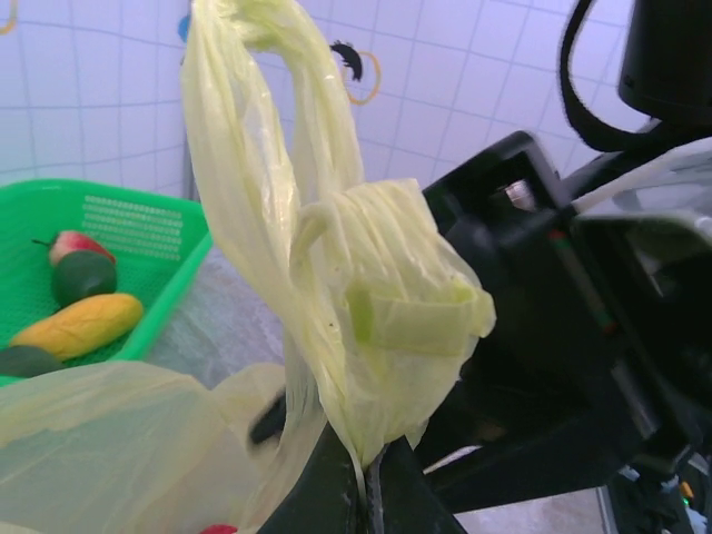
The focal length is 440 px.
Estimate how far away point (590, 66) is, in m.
0.616
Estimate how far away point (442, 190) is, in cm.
14.2
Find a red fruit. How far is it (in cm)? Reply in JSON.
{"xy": [68, 241], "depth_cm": 53.1}
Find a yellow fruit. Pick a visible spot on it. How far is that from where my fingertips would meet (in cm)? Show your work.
Where the fingertips would meet: at (360, 419), depth ~ 9.6 cm
Yellow fruit: at (87, 325), depth ~ 42.1 cm
Ahead = object depth - fingertip depth = 42.1 - 9.6 = 32.5 cm
Right of the fingertips ~ -26.2 cm
Down from the fingertips ~ 2.2 cm
Straight-line distance = sqrt(ahead**2 + right**2 + down**2) = sqrt(32.5**2 + (-26.2)**2 + 2.2**2) = 41.8 cm
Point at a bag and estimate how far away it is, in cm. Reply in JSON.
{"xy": [382, 310], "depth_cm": 8.4}
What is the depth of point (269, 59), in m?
0.752
